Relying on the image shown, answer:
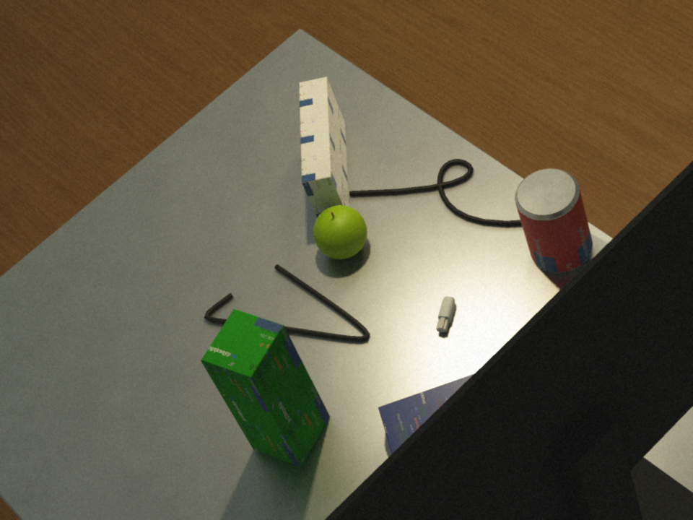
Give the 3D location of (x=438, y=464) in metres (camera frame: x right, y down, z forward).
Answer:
(0.076, 0.169, 1.421)

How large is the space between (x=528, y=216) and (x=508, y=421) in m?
0.506

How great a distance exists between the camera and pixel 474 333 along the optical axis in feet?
6.515

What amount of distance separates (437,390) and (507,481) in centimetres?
39.5

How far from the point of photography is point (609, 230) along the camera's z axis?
2822 mm

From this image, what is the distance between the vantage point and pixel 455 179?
2.122 m

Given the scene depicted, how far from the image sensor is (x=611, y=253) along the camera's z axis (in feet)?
4.736

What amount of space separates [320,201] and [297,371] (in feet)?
0.978

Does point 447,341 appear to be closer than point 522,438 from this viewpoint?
No

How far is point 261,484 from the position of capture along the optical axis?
6.360 feet

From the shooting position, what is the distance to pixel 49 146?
328.0 cm

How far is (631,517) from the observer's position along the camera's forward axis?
166.9cm

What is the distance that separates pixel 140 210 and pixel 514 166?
2.998 ft

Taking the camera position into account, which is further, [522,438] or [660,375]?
[660,375]

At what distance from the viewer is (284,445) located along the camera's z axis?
190.7cm

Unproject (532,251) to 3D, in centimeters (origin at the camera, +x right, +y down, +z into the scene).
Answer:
(21.6, -1.0, 199.6)

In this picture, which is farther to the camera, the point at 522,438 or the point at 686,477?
the point at 686,477
